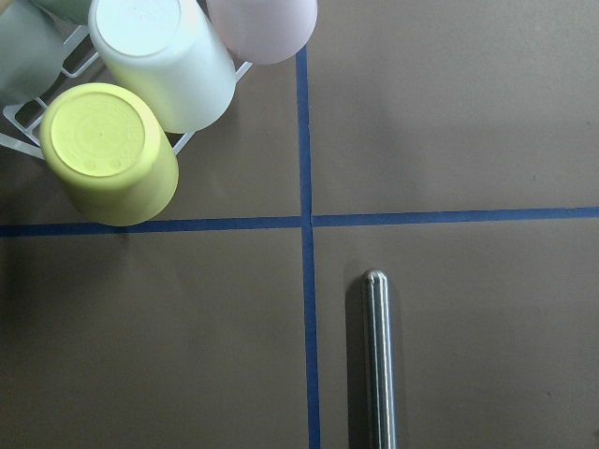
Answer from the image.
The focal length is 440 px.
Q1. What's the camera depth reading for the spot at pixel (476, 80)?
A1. Depth: 15.4 inches.

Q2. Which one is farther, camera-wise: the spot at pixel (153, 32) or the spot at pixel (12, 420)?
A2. That's the spot at pixel (12, 420).

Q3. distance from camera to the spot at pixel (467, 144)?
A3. Roughly 15.3 inches.

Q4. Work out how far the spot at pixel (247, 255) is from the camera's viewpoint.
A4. Estimated at 14.7 inches.

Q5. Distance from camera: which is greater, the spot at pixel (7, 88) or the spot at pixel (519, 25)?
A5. The spot at pixel (519, 25) lies farther out.

